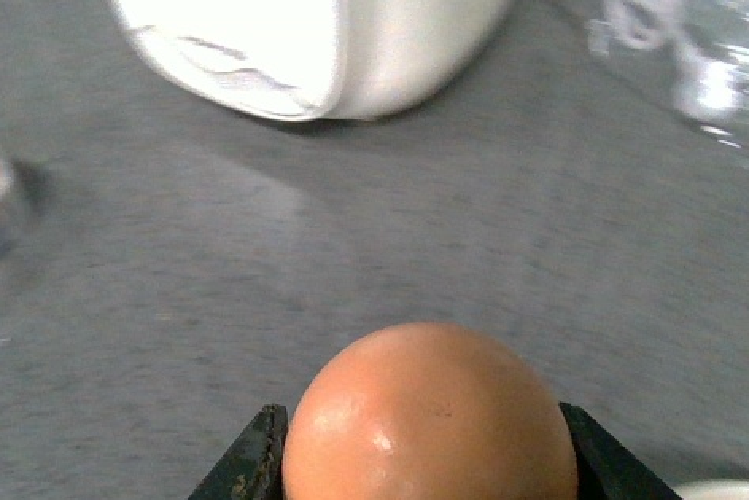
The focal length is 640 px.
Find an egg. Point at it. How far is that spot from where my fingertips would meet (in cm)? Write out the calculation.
Where the fingertips would meet: pixel (405, 429), depth ~ 10.0 cm
Egg: pixel (430, 462), depth ~ 7.5 cm
Forward = object depth - fingertip depth = 7.5 - 10.0 = -2.5 cm
Right of the fingertips ~ 0.1 cm
Down from the fingertips ~ -0.2 cm
Total distance = sqrt(forward**2 + right**2 + down**2) = sqrt((-2.5)**2 + 0.1**2 + (-0.2)**2) = 2.5 cm
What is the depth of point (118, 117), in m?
0.383
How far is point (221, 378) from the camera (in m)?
0.270
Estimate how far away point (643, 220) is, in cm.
31.8
